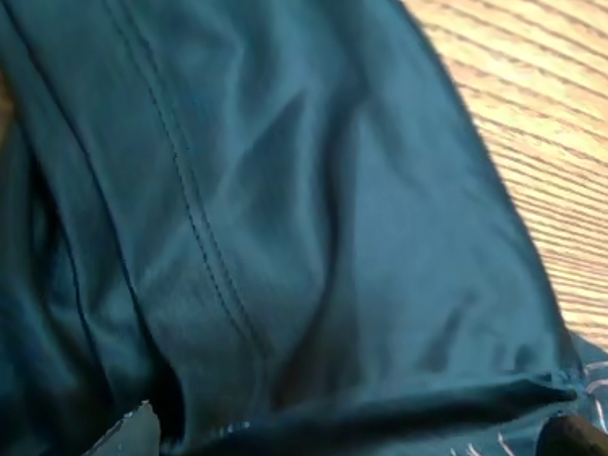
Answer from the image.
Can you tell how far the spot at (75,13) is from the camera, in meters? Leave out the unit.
0.120
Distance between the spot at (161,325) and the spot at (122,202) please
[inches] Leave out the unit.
1.2
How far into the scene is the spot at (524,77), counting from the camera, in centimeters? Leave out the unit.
17.4
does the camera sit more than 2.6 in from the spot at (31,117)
Yes
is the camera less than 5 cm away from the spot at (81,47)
No
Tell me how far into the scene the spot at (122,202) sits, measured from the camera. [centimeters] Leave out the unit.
12.2
